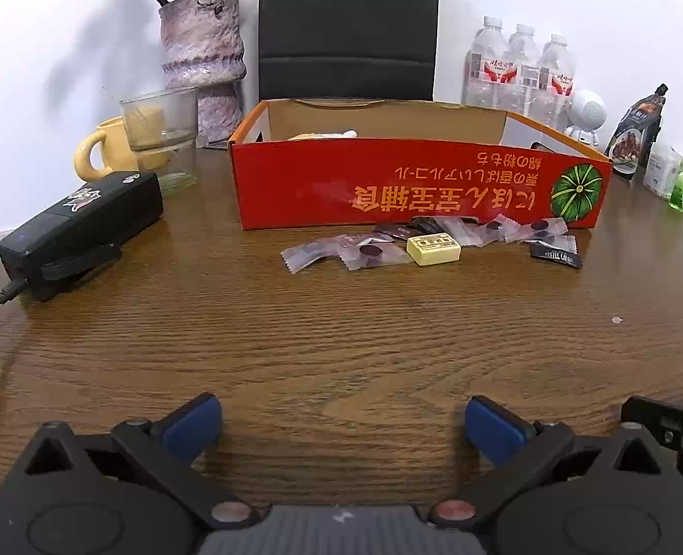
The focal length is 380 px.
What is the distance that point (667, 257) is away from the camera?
28.3 centimetres

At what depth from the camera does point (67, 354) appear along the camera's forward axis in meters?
0.18

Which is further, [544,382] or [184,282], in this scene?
[184,282]

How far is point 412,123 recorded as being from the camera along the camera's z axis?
464 millimetres

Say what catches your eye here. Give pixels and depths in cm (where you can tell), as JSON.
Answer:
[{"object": "red cardboard box", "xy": [418, 189], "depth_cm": 28.1}, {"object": "black sachet", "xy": [556, 256], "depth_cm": 26.0}, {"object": "yellow wrapped block", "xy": [435, 248], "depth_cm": 24.8}, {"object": "wooden table", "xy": [348, 329], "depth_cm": 19.7}, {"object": "glass", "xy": [159, 135]}]

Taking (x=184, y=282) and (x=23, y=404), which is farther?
(x=184, y=282)

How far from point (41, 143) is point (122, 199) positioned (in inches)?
24.56

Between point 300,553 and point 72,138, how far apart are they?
85.7 cm

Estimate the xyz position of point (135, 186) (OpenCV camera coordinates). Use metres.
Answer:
(-0.169, -0.077, 0.279)

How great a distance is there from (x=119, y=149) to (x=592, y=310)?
522 millimetres

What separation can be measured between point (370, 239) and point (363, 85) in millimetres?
349

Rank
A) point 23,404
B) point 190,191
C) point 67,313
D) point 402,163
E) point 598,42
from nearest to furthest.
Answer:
point 23,404 < point 67,313 < point 402,163 < point 190,191 < point 598,42

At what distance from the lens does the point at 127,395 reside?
156 mm

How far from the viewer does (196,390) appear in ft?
0.53

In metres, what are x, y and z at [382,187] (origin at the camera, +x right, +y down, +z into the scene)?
(0.030, -0.067, 0.278)

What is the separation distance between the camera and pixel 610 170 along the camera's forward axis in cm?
27.6

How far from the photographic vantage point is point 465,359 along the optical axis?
0.589ft

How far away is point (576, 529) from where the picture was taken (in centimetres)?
4.4
